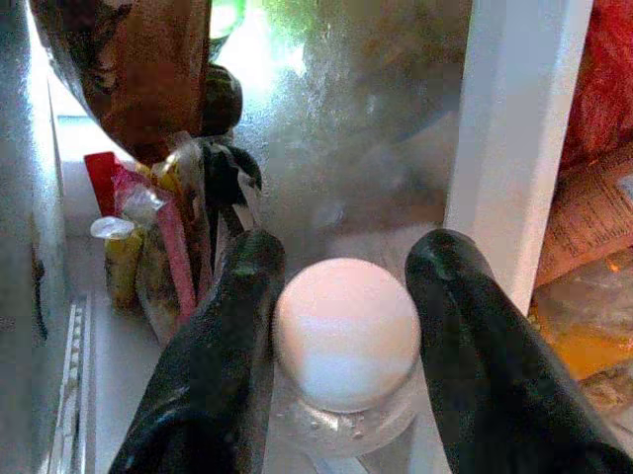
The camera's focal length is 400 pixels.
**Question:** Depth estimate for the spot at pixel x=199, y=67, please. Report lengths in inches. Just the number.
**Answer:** 11.6

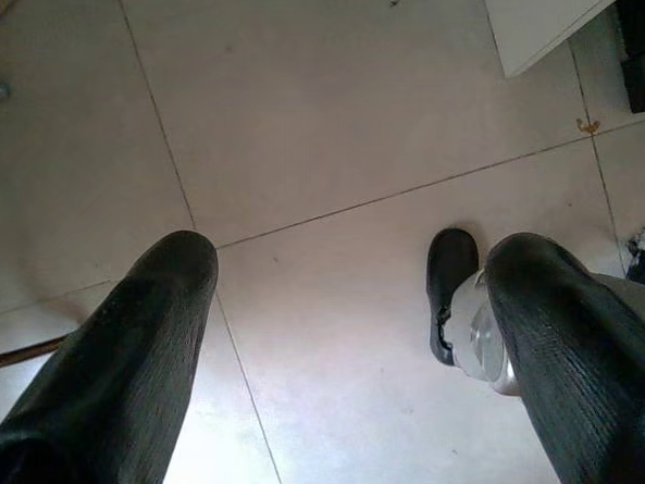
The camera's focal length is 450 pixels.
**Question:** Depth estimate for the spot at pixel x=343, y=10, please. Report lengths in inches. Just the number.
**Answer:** 23.2

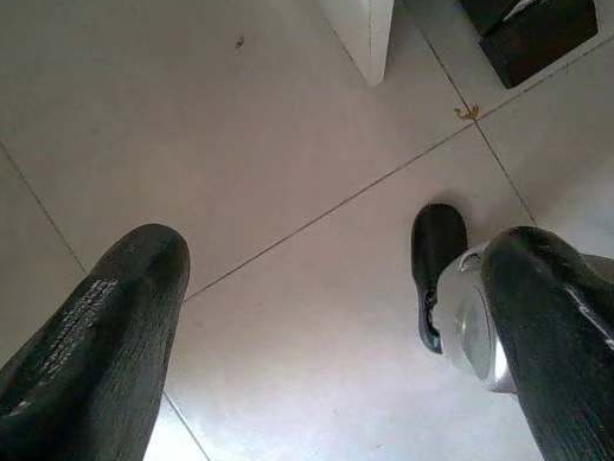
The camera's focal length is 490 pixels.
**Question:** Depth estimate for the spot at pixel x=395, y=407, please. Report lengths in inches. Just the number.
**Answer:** 26.2

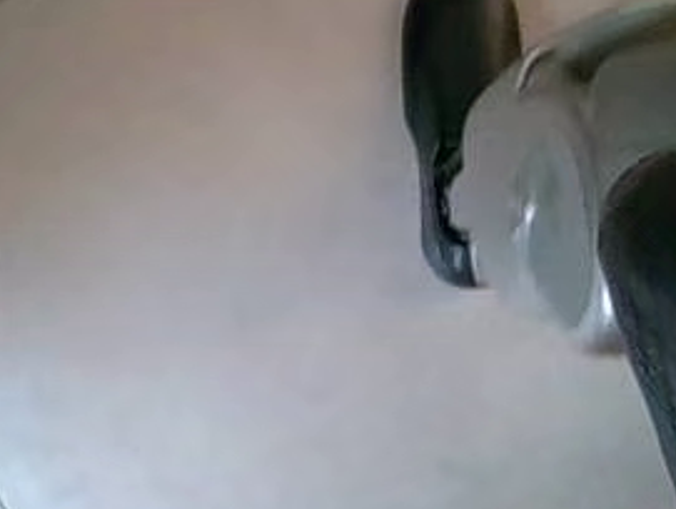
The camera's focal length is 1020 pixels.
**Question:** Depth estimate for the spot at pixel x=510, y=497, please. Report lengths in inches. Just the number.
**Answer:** 27.1

